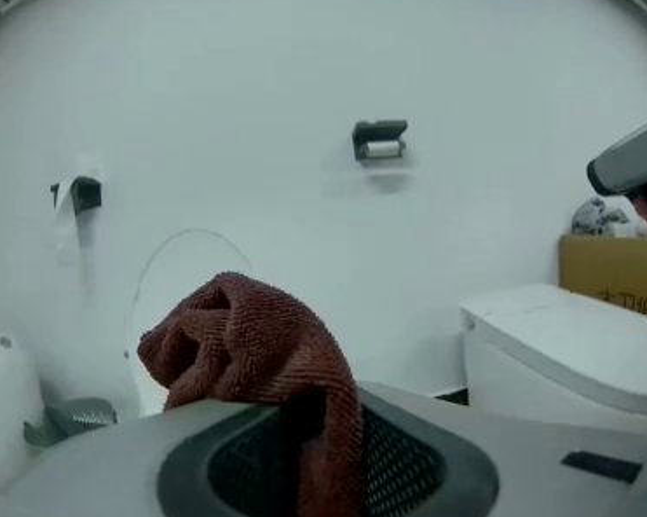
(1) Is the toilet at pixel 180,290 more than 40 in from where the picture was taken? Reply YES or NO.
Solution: NO
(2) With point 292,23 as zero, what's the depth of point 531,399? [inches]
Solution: Roughly -12.6 in
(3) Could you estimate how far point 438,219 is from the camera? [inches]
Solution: Roughly 36.5 in
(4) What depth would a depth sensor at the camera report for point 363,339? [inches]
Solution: Roughly 37.1 in
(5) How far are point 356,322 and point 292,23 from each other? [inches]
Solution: Roughly 46.6 in
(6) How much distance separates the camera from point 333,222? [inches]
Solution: Roughly 35.4 in
